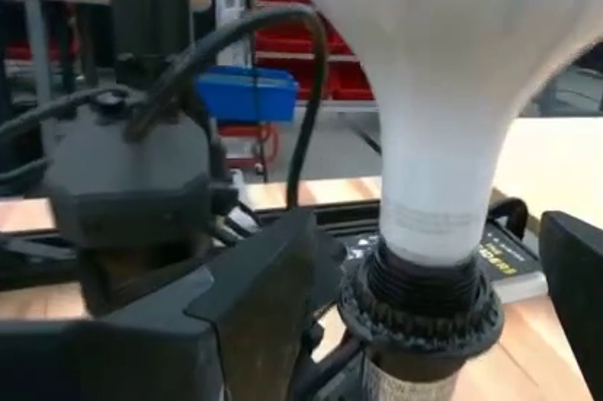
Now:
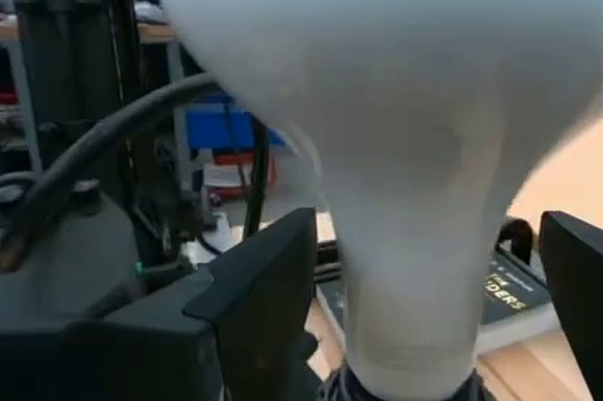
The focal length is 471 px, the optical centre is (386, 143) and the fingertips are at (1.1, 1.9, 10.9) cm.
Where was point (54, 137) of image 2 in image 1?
[130, 66]
